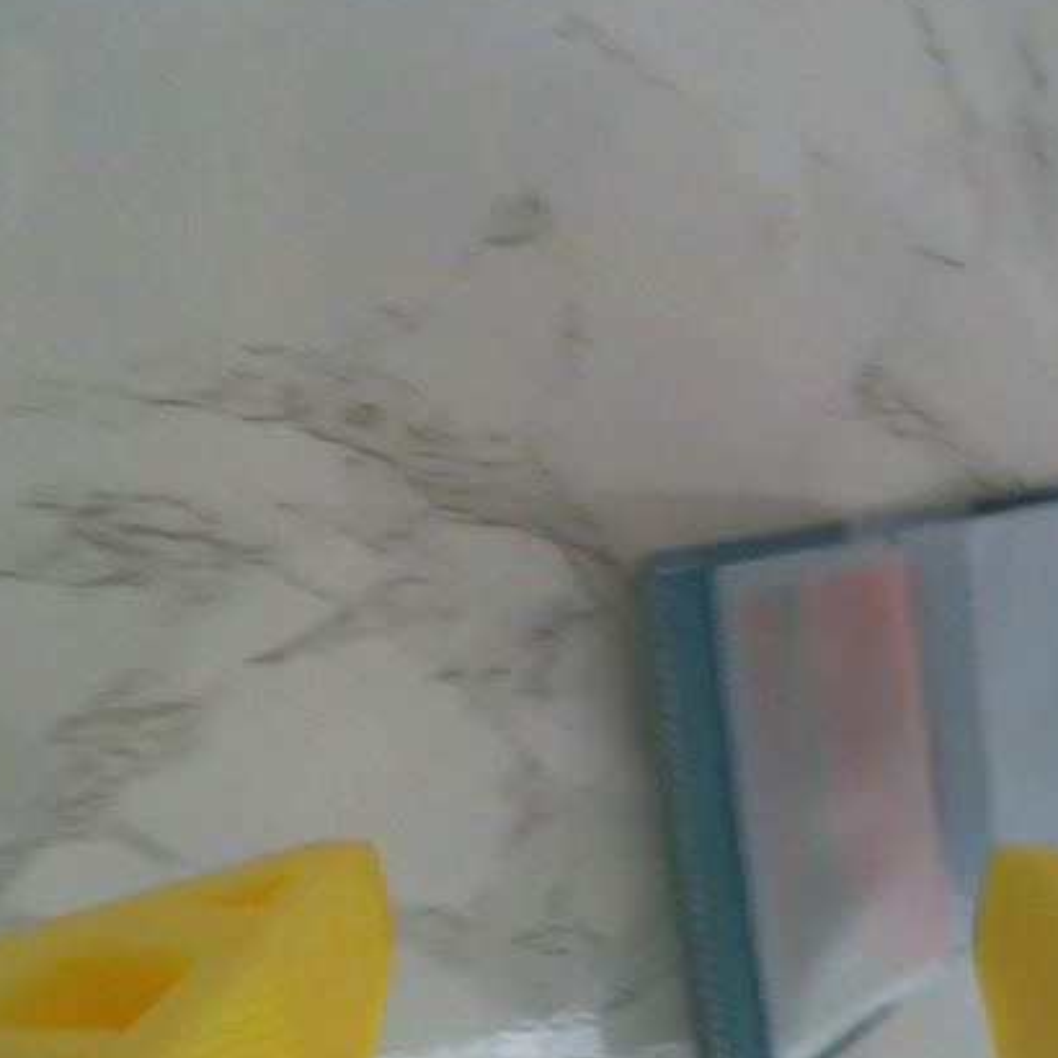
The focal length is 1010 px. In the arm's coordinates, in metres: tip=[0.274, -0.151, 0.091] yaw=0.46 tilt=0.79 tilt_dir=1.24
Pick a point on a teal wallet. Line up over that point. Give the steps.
Teal wallet: pixel (896, 695)
Spot straight below the gripper: (391, 766)
Gap right in the picture ≈ 0.101 m
Gap up in the picture ≈ 0.007 m
Picture right, in the arm's axes = (cos(yaw), sin(yaw)) = (cos(0.46), sin(0.46)) = (0.896, 0.444)
Picture up, in the arm's axes = (-sin(yaw), cos(yaw)) = (-0.444, 0.896)
Move = gap right * picture right + gap up * picture up = 0.101 * (0.896, 0.444) + 0.007 * (-0.444, 0.896) = (0.087, 0.051) m
Goal = tip + move = (0.274, -0.151) + (0.087, 0.051) = (0.361, -0.100) m
Length of the move = sqrt(0.087^2 + 0.051^2) = 0.101 m
Already lined up (within 0.02 m)? 0.101 >= 0.02, so no
